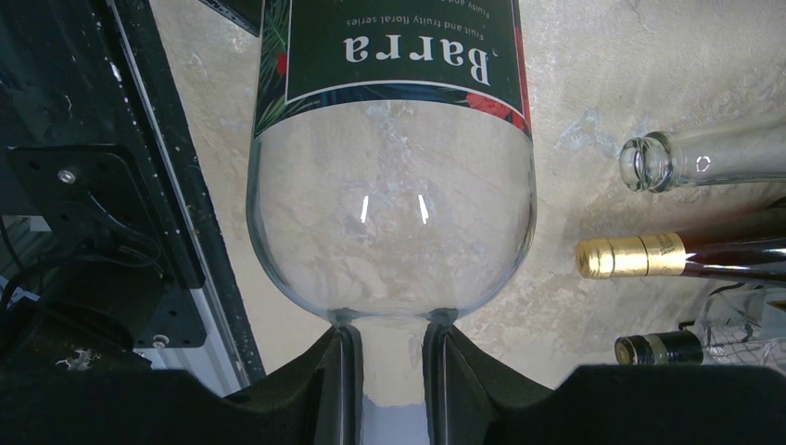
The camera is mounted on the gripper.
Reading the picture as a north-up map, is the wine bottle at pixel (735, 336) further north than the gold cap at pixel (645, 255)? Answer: no
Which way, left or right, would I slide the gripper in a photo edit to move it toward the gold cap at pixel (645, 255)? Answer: right
